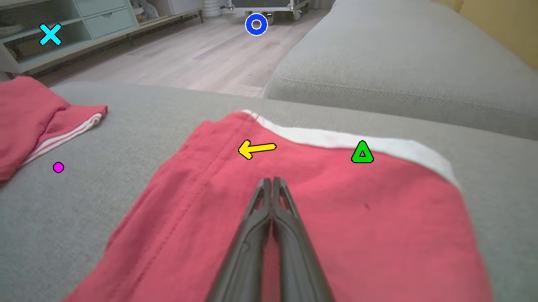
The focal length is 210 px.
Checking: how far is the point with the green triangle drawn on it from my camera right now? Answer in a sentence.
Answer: In this image, the depth of the point with the green triangle drawn on it is roughly 12.2 centimeters.
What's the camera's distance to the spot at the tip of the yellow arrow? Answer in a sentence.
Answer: The depth at the spot at the tip of the yellow arrow is 12.0 centimeters.
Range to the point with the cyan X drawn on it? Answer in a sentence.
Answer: The camera is separated from the point with the cyan X drawn on it by 144.5 centimeters.
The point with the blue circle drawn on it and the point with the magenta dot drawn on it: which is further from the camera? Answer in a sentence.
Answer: Looking at the point with the blue circle drawn on it and the point with the magenta dot drawn on it, the one further back is the point with the blue circle drawn on it.
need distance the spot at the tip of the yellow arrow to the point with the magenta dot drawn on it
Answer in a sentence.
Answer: The distance separating the spot at the tip of the yellow arrow and the point with the magenta dot drawn on it is roughly 19.2 centimeters.
